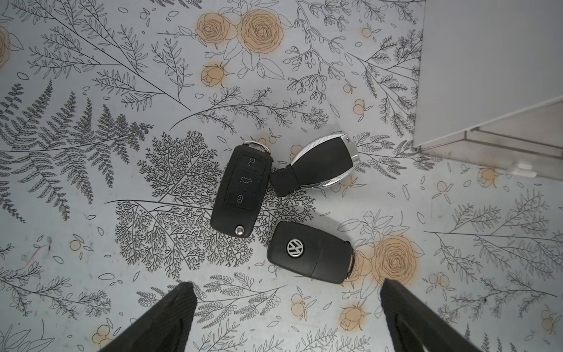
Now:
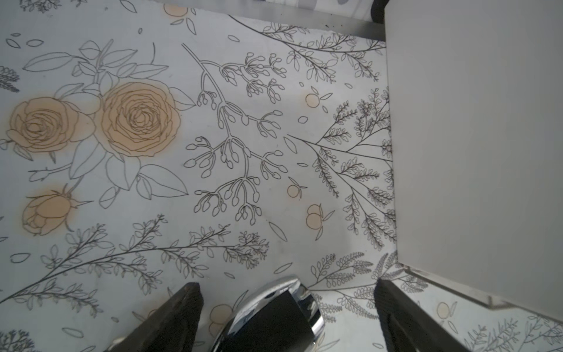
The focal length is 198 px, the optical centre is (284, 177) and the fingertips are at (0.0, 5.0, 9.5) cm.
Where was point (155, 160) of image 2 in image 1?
[267, 56]
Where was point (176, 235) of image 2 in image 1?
[276, 100]
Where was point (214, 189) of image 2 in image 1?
[299, 78]
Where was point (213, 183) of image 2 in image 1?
[299, 75]
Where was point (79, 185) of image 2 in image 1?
[228, 63]
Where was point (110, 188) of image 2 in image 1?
[243, 68]
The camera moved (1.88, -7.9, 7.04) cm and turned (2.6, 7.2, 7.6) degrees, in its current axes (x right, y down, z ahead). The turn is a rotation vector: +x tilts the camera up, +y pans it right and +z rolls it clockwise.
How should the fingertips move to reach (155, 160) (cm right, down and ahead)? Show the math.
Match in image 1: (267, 56)
Lens distortion: small, but non-square pixels can throw off triangulation
Depth ≈ 10.4 cm
Right of the camera = (x − centre x) × depth / focal length = (155 − 284) × 10.4 / 198 = -6.8 cm
Down from the camera = (y − centre y) × depth / focal length = (160 − 177) × 10.4 / 198 = -0.9 cm
Offset = (right, down, depth) − fingertips = (-6.8, -0.9, 10.4) − (0.0, 5.0, 9.5) = (-6.8, -5.9, 0.9) cm
Between the fingers? no
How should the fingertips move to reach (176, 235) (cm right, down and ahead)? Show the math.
Match in image 1: (276, 100)
Lens distortion: small, but non-square pixels can throw off triangulation
Depth ≈ 10.1 cm
Right of the camera ≈ -5.5 cm
Down from the camera ≈ 2.8 cm
Offset = (right, down, depth) − fingertips = (-5.5, 2.8, 10.1) − (0.0, 5.0, 9.5) = (-5.5, -2.2, 0.6) cm
Between the fingers? no
